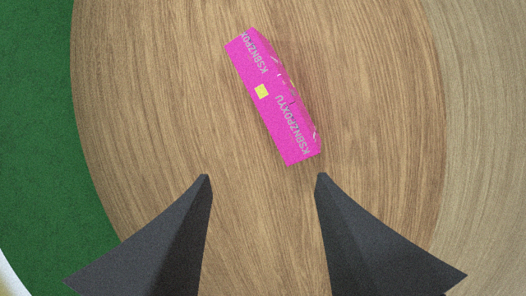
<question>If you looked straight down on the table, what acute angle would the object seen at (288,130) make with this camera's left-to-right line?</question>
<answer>approx. 61°</answer>
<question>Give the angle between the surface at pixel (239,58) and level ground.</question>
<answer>approx. 0°</answer>
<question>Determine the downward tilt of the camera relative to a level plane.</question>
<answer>approx. 66°</answer>
